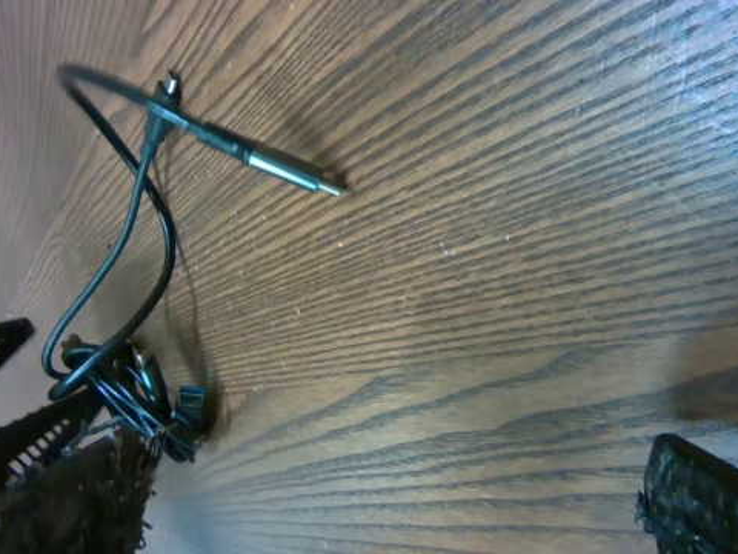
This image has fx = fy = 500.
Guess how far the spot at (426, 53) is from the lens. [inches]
4.7 in
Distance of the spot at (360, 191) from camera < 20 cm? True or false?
True
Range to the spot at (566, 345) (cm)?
11.6 cm
